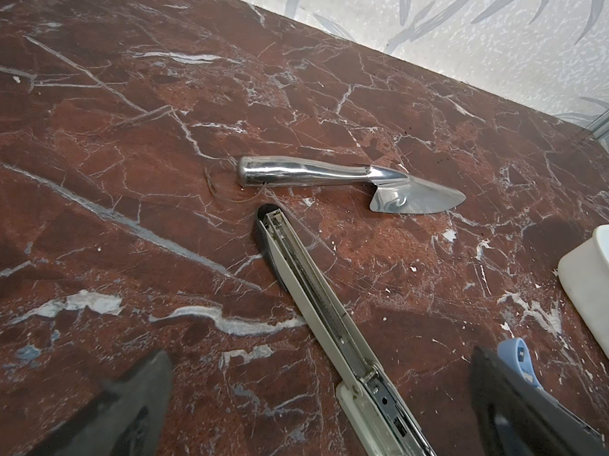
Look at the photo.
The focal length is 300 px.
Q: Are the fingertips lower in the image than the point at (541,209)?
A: Yes
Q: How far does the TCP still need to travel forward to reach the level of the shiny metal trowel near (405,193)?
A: 24.2cm
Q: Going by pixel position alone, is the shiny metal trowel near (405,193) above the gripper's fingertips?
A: Yes
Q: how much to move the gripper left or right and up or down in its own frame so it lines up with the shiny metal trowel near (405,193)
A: Right by 10.1cm, down by 6.5cm
